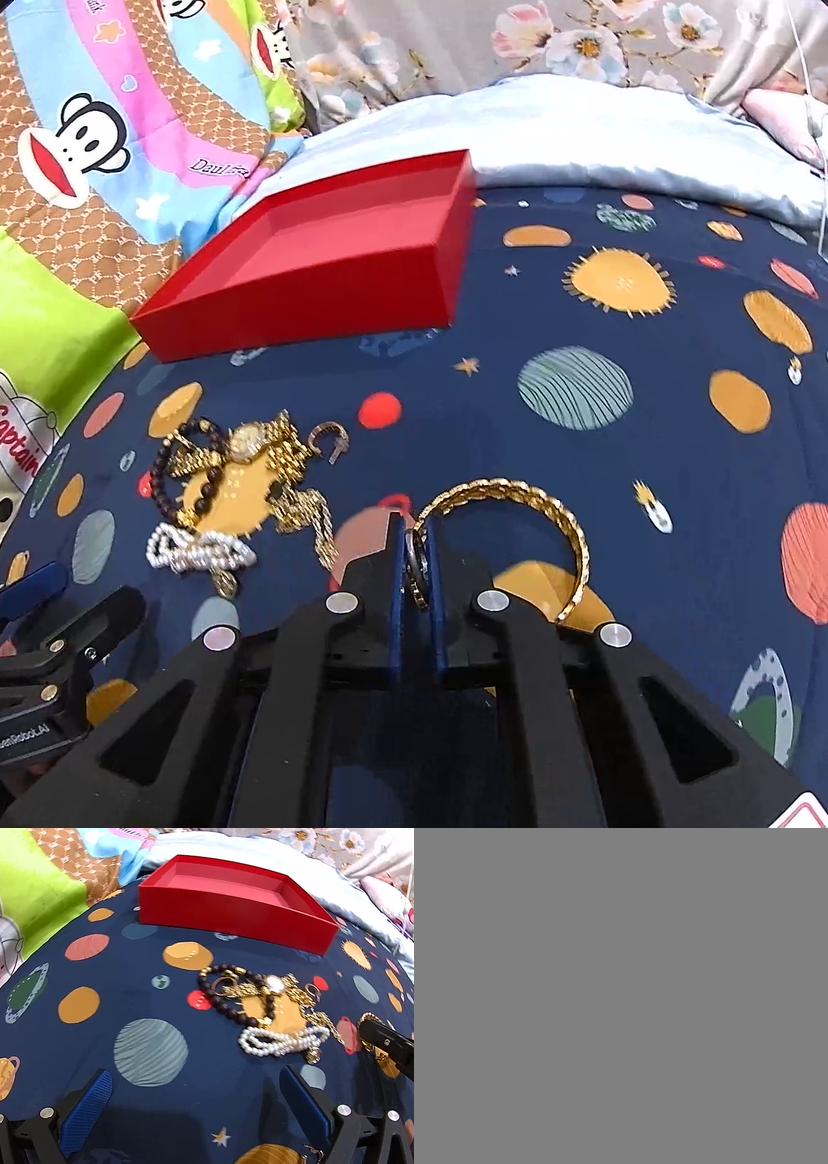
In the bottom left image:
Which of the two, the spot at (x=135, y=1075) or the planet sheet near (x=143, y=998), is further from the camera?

the planet sheet near (x=143, y=998)

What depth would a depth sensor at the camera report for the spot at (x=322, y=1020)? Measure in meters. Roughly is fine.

0.16 m

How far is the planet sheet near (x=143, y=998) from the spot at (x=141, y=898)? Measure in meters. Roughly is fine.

0.12 m

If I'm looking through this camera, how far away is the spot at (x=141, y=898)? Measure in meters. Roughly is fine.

0.20 m

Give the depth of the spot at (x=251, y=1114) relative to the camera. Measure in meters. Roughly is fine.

0.11 m

